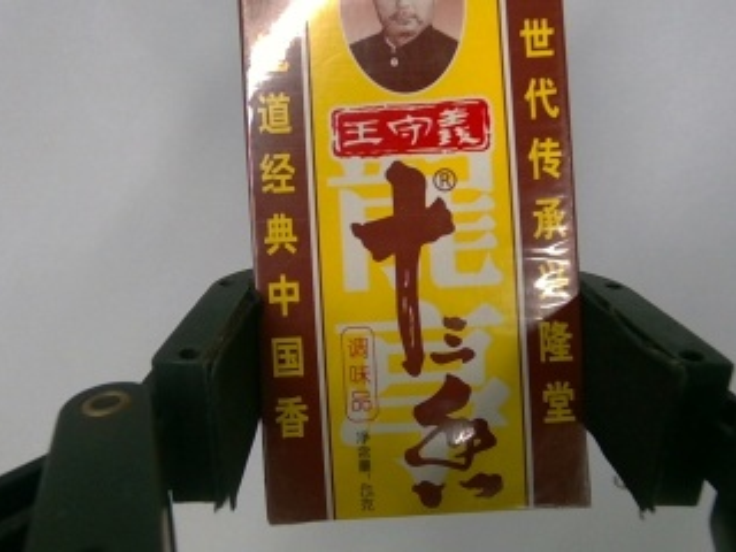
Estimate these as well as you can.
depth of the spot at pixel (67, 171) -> About 20.4 cm.
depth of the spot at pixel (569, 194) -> About 8.2 cm.
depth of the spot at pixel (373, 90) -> About 8.2 cm.
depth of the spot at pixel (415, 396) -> About 8.1 cm.
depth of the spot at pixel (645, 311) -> About 7.6 cm.
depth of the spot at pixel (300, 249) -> About 8.2 cm.
